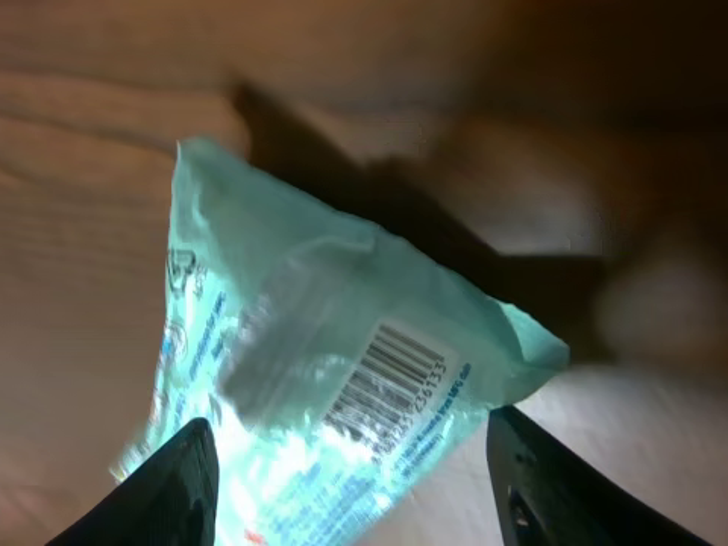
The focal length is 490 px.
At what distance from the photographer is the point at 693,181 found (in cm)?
7.8

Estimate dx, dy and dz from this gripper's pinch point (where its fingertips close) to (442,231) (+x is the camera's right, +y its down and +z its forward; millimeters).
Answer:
(21, -43, 4)

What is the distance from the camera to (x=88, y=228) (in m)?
0.150

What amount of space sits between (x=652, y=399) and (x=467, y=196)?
52 millimetres

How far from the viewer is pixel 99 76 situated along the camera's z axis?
4.77 inches

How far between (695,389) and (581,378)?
1.8 cm

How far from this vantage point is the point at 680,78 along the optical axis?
0.239 ft

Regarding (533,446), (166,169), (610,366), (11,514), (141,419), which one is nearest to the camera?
(533,446)

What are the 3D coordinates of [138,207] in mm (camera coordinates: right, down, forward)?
(-64, -19, 135)

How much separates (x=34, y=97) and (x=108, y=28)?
0.041 meters

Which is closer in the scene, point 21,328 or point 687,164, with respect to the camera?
point 687,164

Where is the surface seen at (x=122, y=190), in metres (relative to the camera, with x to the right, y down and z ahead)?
(-0.069, -0.024, 0.136)

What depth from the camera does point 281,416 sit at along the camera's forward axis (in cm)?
9.7

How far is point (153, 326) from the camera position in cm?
15.7

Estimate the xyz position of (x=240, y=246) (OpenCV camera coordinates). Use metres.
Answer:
(-0.024, -0.005, 0.095)

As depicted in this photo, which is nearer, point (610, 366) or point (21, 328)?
point (610, 366)

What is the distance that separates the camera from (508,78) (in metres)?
0.082

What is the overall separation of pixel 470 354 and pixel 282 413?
0.127ft

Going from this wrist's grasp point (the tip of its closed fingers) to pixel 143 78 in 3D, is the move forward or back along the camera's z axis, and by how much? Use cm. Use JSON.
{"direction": "forward", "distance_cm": 2.0}

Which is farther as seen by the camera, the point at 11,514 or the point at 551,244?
the point at 11,514

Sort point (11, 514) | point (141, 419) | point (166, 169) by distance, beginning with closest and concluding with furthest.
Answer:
point (166, 169)
point (141, 419)
point (11, 514)

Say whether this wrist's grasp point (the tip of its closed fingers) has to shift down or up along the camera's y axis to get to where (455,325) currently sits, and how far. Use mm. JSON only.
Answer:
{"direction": "up", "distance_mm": 25}

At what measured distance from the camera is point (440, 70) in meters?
0.086

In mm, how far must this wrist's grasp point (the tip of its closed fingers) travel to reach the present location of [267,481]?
21

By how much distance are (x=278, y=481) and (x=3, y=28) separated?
0.462ft

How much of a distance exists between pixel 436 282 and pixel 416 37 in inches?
1.70

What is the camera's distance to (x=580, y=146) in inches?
3.24
